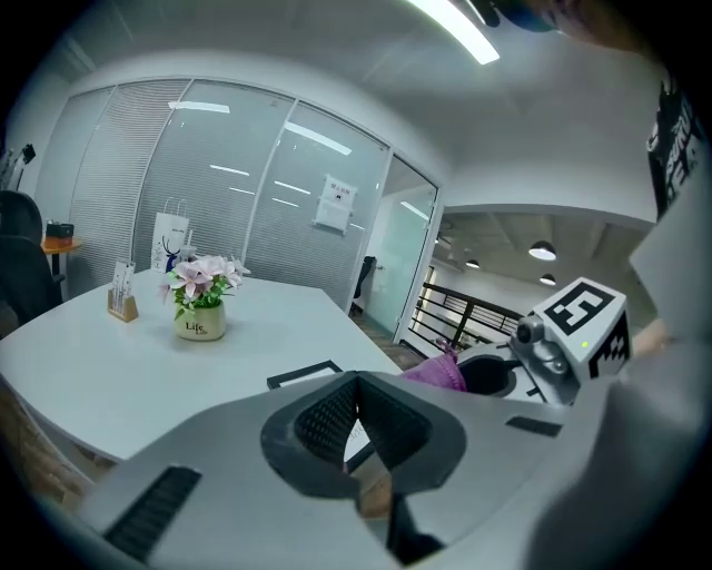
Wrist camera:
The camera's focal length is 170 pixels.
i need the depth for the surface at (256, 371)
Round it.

That's 28 cm.

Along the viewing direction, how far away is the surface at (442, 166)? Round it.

About 191 cm from the camera.

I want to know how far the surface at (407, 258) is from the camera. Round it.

Maybe 229 cm.

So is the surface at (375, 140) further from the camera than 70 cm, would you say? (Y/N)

Y.

